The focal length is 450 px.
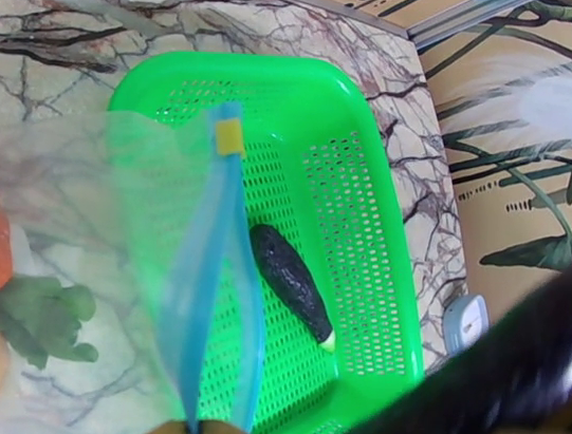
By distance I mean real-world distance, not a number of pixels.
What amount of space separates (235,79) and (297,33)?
0.234 meters

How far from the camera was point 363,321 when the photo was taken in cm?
45.5

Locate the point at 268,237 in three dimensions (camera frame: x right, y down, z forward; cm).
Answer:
(-1.7, 1.8, 41.2)

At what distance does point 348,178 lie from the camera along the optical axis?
0.445 m

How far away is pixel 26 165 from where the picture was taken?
291 mm

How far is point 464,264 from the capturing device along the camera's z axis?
781 mm

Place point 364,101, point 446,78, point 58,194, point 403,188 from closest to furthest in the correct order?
1. point 58,194
2. point 364,101
3. point 403,188
4. point 446,78

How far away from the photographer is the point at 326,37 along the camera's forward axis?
563 mm

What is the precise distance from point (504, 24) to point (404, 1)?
19.8 centimetres

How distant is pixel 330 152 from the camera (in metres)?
0.449

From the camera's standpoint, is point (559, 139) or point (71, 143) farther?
point (559, 139)

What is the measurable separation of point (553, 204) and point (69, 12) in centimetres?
74.1

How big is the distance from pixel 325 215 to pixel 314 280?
0.222ft

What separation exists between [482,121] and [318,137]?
42.9cm

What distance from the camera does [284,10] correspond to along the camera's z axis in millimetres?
521

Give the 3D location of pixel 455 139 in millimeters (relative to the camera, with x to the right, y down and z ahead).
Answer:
(318, -140, 764)

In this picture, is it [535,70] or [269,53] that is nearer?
[269,53]

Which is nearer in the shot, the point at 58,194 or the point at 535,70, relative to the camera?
the point at 58,194

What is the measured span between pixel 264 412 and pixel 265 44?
391mm

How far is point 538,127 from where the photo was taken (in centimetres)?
64.2

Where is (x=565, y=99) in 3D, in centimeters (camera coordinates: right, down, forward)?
(48.0, -19.0, 59.6)

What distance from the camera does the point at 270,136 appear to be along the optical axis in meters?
0.455

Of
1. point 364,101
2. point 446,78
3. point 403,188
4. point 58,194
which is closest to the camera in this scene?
point 58,194
